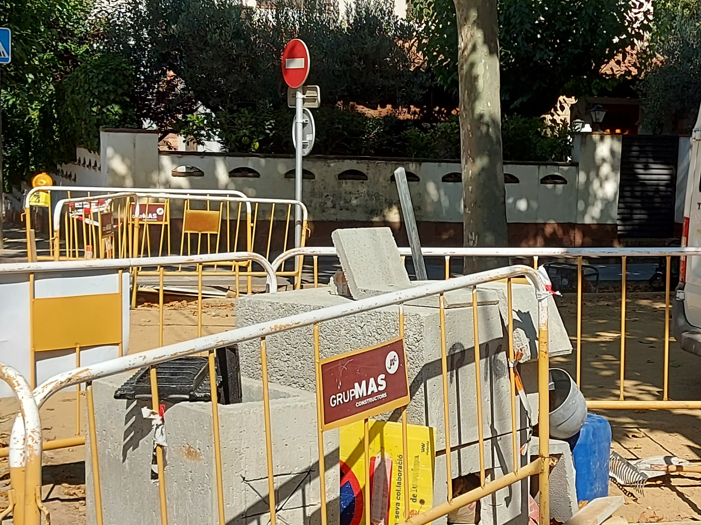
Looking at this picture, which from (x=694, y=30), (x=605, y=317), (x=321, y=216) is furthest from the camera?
(x=694, y=30)

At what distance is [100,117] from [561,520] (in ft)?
59.5

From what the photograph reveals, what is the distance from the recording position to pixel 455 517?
5.99 meters

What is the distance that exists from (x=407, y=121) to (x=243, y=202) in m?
5.07

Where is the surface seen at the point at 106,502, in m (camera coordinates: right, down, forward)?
(-0.97, 0.96, 5.46)

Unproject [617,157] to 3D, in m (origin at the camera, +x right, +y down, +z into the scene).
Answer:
(4.05, -1.59, 20.58)

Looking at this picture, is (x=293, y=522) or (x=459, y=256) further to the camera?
(x=459, y=256)

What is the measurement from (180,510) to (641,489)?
3114 millimetres

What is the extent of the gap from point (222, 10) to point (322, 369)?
749 inches

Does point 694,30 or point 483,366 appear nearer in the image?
point 483,366

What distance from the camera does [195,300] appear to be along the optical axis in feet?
41.8

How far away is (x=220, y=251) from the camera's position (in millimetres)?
17763

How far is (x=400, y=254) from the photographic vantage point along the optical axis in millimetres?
6858

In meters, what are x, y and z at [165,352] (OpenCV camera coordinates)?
(-0.57, 0.28, 4.25)

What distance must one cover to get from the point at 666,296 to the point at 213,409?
29.8 ft

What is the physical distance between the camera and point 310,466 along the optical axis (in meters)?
5.15

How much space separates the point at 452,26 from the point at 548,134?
2.38m

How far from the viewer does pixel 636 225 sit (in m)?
20.7

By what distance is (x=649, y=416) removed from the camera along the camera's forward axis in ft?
30.0

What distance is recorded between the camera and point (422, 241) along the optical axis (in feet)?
66.5

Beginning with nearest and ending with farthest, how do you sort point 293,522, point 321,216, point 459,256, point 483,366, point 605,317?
point 293,522 < point 483,366 < point 459,256 < point 605,317 < point 321,216

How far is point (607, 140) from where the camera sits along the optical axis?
2054cm
